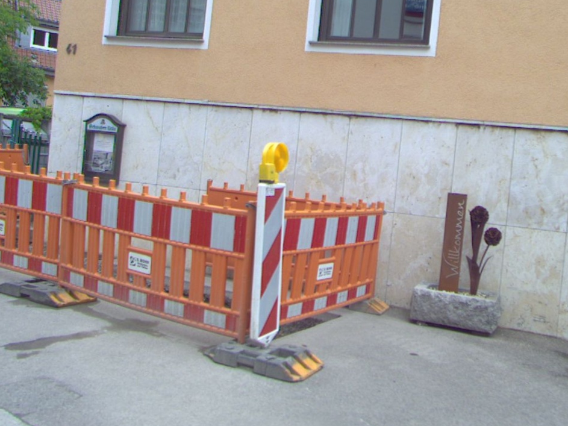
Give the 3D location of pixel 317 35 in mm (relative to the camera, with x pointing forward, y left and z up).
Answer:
(6799, -396, 1972)

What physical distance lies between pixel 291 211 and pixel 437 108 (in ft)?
6.26

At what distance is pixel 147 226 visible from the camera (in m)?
4.89

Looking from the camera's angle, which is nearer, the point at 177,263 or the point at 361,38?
the point at 361,38

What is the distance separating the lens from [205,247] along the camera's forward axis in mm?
4555

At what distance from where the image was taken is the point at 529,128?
5.80 meters

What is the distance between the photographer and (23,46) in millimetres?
30974

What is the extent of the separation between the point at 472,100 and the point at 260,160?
8.32 feet

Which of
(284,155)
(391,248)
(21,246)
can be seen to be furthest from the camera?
(21,246)

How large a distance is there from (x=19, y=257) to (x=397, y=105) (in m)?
4.93

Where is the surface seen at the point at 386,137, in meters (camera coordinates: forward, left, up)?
(6.44, -1.13, 0.80)

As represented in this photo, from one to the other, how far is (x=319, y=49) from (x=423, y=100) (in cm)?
136

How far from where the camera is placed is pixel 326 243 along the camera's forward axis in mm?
5235

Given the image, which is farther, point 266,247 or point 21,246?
point 21,246

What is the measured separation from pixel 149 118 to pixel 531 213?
4.72 meters

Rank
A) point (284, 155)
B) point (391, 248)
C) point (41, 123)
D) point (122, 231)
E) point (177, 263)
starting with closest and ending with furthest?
point (122, 231) → point (391, 248) → point (284, 155) → point (177, 263) → point (41, 123)

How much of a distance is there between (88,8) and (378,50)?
3.93 m

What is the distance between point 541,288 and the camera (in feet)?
19.0

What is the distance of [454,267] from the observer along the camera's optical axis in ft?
19.2

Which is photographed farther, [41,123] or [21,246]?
[41,123]

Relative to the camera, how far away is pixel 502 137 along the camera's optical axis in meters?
5.91

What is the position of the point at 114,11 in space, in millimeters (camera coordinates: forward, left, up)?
(7885, 2113, 2470)

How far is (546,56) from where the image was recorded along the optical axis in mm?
5689
